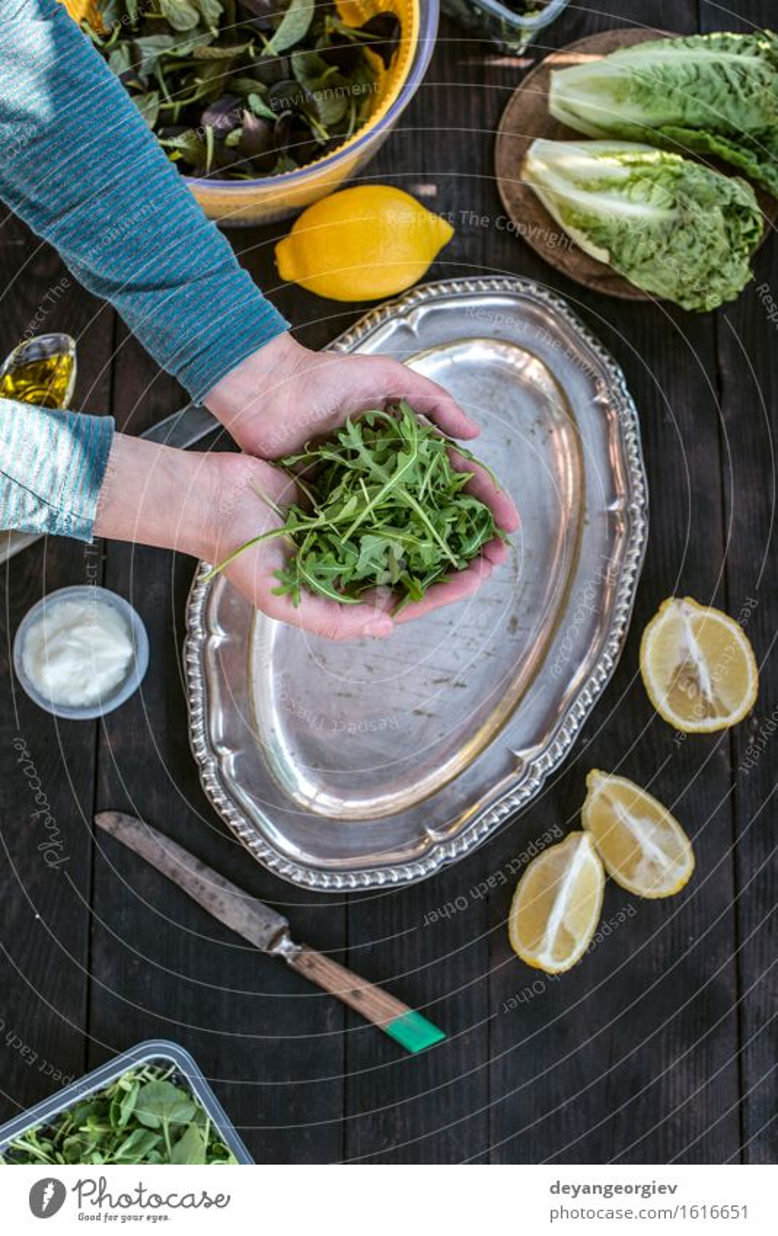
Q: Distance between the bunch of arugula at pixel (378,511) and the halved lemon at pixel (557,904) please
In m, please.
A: About 0.239 metres apart.
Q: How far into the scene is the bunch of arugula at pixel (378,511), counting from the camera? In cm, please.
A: I'd estimate 78.0 centimetres.
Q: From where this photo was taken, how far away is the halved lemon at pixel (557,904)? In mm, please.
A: I'd estimate 872 millimetres.
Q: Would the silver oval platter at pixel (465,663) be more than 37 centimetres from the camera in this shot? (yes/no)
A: Yes
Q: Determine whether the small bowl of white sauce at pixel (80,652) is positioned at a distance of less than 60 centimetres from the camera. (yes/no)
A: No
